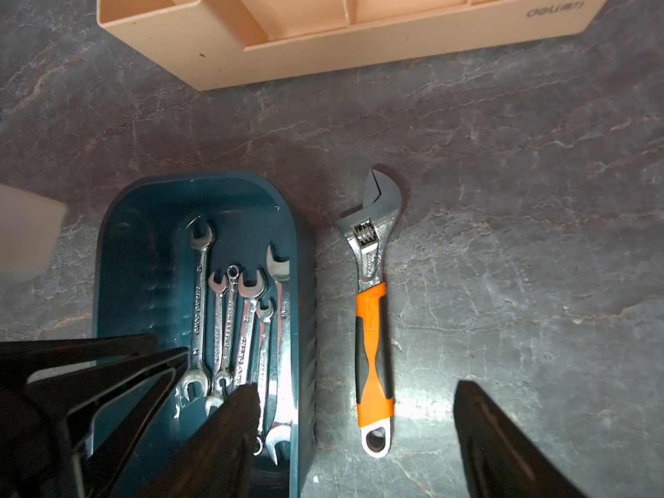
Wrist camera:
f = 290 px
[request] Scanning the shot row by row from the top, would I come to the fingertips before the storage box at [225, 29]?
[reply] no
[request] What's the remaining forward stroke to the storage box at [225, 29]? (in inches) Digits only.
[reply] 7.2
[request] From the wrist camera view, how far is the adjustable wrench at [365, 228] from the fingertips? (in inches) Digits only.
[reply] 5.9
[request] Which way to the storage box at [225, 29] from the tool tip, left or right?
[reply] left
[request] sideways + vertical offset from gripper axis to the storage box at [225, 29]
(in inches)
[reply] 3.6 left / 4.6 up
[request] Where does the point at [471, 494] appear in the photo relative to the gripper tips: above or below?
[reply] below
